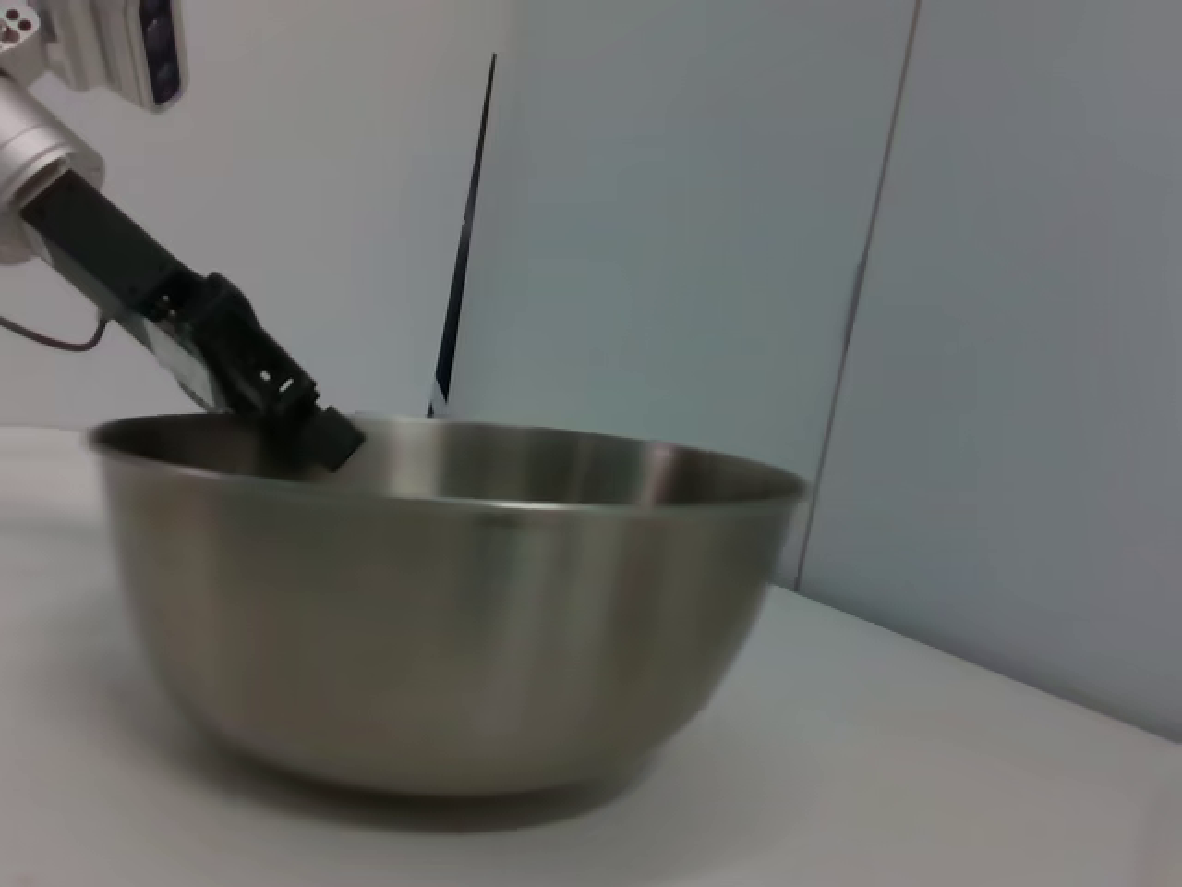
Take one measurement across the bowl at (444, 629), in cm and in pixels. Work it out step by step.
Physical size: about 17.8 cm
Edges: (127, 599), (755, 615)
Size in the image = sqrt((755 - 127)^2 + (615 - 599)^2) = 628 px
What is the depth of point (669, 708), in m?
0.32
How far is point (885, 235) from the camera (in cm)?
65.7
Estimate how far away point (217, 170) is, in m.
0.80
